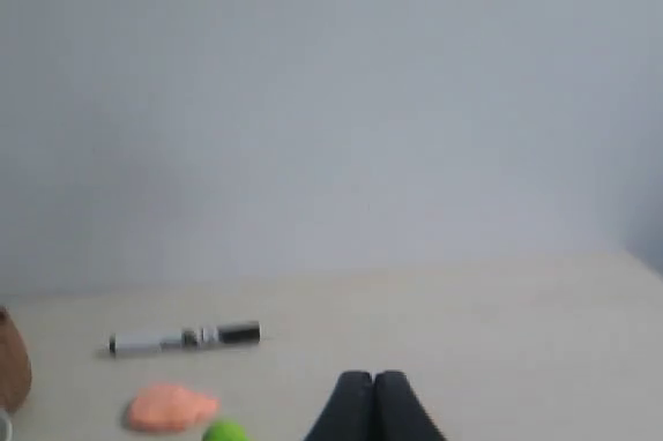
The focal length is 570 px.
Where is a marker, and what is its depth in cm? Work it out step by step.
Position in the image: (188, 339)
Edges: (108, 346), (260, 332)
Apparent size = √((260 - 108)² + (346 - 332)²) = 153 px
Physical size ≈ 14.8 cm
Depth = focal length × physical size / apparent size = 570 × 14.8 / 153 = 55.1 cm
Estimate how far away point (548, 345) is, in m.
0.558
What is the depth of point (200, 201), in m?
0.672
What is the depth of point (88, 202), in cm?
65.7
